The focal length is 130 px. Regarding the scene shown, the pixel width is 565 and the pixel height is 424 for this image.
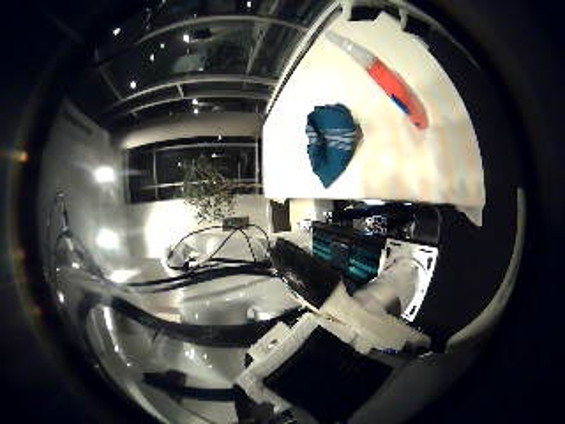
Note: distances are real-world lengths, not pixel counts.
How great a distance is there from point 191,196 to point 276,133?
1.940 meters

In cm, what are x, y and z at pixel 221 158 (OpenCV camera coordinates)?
(-179.5, -155.0, 375.5)

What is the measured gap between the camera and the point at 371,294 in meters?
0.162

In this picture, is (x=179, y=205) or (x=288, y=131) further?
(x=179, y=205)

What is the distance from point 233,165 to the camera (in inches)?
154.31

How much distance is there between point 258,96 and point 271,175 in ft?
7.555

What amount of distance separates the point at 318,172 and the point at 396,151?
316mm

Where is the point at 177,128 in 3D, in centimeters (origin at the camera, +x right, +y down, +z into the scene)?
(-215.9, -169.6, 208.1)

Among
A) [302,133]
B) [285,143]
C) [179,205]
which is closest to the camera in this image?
[302,133]

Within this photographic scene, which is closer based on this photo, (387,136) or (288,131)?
(387,136)

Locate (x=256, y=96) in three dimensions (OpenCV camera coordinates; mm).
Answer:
(-498, -2387, 2288)

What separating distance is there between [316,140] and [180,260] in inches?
25.61

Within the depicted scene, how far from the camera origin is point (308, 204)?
1.422 meters

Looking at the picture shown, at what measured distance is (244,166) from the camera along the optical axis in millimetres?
4040

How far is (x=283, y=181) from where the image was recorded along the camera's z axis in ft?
3.431

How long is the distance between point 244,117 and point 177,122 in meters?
1.472

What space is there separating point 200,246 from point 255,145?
4.026 metres

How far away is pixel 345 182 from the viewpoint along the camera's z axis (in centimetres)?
47.6

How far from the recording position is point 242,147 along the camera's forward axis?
154.39 inches

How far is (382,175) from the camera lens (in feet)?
1.089

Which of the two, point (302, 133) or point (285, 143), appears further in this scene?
point (285, 143)

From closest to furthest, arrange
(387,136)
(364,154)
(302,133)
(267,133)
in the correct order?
(387,136), (364,154), (302,133), (267,133)

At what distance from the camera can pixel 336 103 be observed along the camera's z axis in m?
0.399
